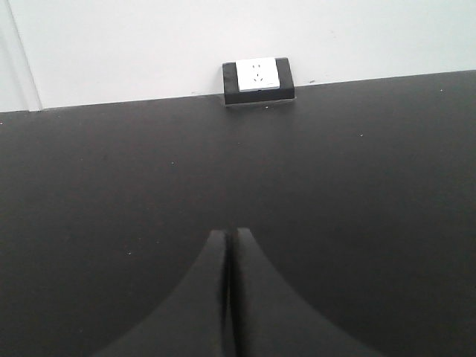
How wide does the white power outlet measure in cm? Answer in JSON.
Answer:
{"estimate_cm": 8.5}
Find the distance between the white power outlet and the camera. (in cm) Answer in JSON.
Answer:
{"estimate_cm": 77.5}
